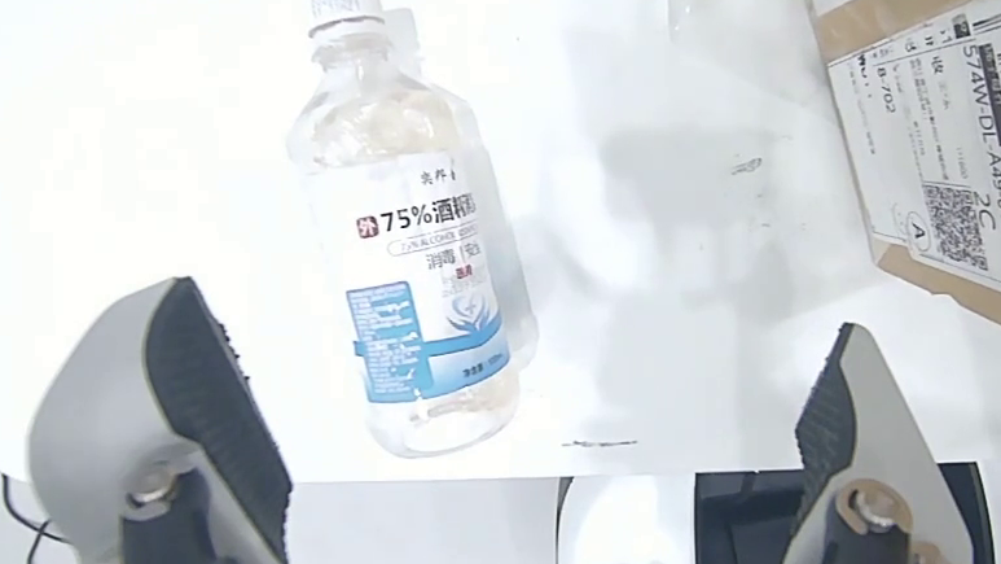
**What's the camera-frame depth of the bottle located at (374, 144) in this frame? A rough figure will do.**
Around 22 cm.

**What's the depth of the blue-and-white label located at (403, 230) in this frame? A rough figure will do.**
Around 22 cm.

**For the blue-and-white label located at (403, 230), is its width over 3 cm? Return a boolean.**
true

